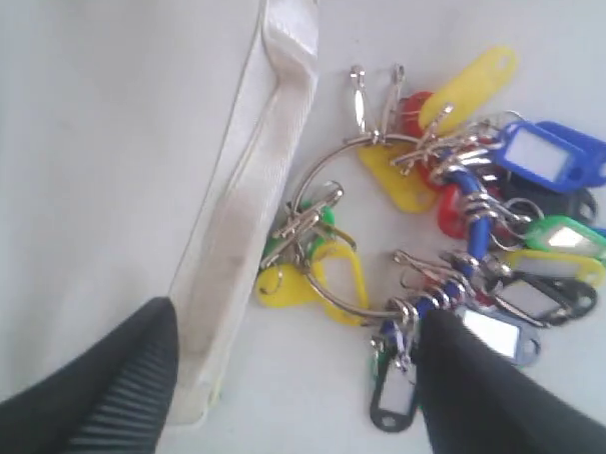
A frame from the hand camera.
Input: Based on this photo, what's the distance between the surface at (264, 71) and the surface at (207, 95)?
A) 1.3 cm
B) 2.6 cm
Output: B
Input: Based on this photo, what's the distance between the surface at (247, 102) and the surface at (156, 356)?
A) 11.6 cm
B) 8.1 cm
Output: A
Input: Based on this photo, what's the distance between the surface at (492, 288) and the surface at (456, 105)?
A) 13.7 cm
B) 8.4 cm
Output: B
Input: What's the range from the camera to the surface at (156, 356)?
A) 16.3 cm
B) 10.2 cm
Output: B
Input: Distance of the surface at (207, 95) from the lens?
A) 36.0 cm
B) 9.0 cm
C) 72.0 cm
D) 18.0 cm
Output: D
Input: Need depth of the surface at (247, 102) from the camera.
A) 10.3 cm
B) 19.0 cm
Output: B
